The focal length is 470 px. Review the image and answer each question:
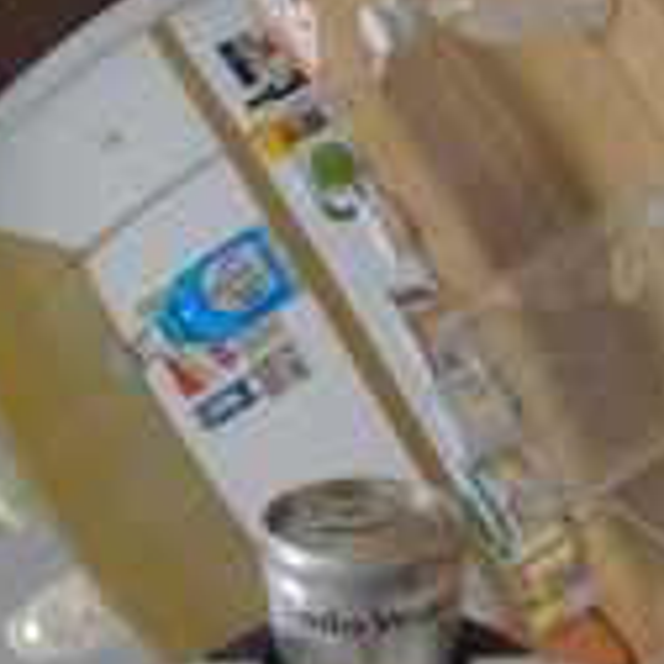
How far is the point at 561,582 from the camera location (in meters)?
0.59

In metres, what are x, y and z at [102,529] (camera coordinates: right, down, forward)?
(-0.124, 0.101, 0.207)

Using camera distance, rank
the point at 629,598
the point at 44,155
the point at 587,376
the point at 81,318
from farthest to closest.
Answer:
the point at 44,155
the point at 629,598
the point at 81,318
the point at 587,376

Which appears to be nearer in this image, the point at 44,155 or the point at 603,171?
the point at 603,171

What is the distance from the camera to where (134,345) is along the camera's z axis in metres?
0.21

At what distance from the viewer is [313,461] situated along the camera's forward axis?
2.04 meters

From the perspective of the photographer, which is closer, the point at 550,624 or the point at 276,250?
the point at 276,250

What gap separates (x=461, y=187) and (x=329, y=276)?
0.836ft

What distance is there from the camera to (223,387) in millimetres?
2036

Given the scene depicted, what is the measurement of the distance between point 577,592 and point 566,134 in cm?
73.4

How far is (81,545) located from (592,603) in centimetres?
80.9

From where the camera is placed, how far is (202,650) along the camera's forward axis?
0.21 metres

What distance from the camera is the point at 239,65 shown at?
0.62 m

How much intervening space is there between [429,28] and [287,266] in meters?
0.11

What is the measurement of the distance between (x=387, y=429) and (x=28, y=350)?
1.90 meters

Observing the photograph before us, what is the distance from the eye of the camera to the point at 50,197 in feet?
6.69

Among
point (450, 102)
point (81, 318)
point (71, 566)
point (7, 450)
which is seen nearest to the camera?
point (7, 450)

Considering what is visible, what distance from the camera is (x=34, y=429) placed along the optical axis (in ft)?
0.66

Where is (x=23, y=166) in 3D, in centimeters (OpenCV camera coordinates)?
(-173.7, -101.5, 203.8)

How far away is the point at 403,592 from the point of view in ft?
0.26

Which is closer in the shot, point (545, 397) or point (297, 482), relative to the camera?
point (545, 397)

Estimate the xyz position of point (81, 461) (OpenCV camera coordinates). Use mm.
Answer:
(-144, 68, 227)

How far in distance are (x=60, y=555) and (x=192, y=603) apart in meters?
2.12
